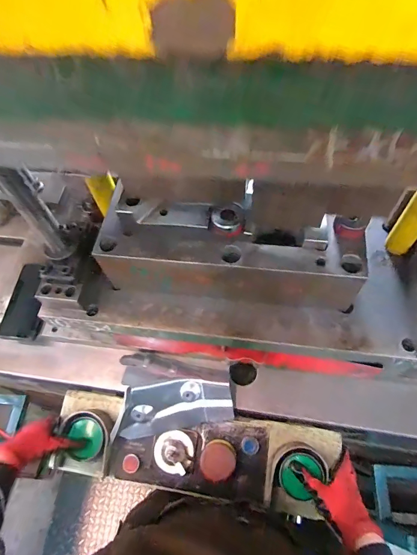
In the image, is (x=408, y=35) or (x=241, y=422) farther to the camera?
(x=241, y=422)

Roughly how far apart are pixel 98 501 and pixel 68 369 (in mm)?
803

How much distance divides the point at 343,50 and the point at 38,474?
1.680 meters

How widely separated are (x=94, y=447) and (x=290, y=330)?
0.402m

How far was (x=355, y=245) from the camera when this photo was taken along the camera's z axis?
471 mm

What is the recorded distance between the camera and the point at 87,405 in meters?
0.645

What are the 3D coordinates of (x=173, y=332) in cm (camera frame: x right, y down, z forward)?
(-5.3, 8.4, 53.2)

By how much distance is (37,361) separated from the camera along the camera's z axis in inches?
26.68

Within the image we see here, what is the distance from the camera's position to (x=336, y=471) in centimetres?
53.9

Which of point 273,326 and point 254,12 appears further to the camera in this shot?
point 273,326

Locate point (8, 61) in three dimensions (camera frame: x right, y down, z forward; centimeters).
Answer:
(-10.8, -11.6, 18.7)

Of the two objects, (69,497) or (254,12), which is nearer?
(254,12)

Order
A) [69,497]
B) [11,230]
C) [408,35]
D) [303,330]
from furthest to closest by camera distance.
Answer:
[69,497]
[11,230]
[303,330]
[408,35]

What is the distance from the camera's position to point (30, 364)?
0.673 meters

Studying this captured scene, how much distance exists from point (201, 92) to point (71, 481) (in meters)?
1.430

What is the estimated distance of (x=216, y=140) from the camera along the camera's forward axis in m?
0.238

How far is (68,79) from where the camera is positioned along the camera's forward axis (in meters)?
0.195

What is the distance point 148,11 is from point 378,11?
9.3cm

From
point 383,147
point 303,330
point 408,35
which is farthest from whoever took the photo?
point 303,330

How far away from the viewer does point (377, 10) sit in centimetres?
13.4

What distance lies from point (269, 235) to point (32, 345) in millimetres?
495

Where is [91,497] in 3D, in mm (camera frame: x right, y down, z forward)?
(-408, 768, 1209)

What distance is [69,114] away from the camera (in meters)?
0.228
